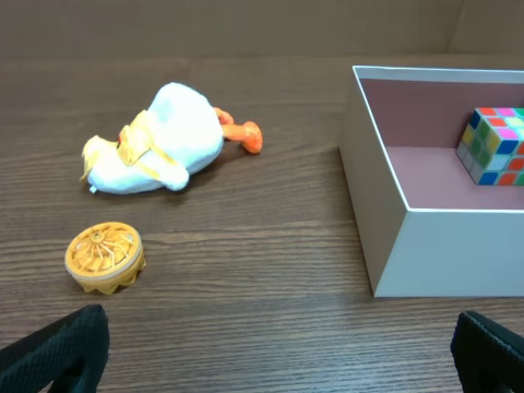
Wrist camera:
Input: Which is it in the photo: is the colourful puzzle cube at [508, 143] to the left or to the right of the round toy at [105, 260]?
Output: right
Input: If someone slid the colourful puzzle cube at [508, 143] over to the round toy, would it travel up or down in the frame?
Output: down
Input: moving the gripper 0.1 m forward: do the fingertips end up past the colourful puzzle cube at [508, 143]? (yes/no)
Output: no
